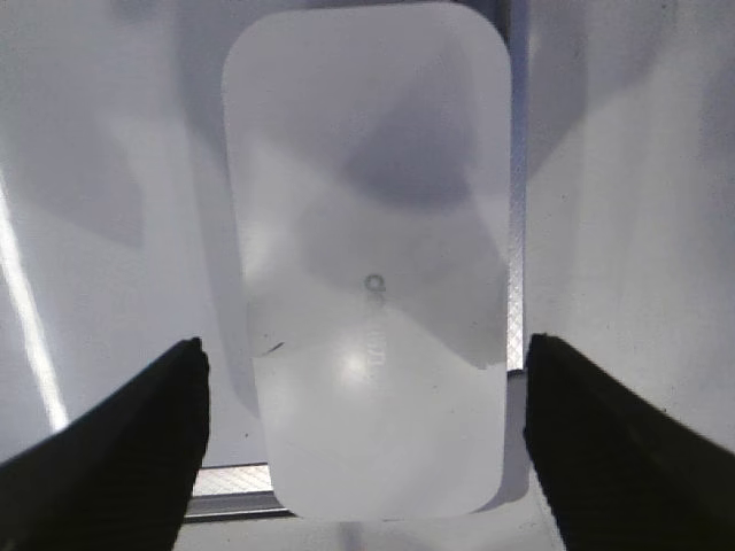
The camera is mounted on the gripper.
Measured only along the gripper's pointing direction, how far away from the fingertips is the eraser @ x=369, y=253 (centimetres)?
=> 1.5 centimeters
To get the tool pointing straight at the eraser @ x=369, y=253, which way do I go and by how much (centimetres)?
=> 0.1 centimeters right / 2.1 centimeters up
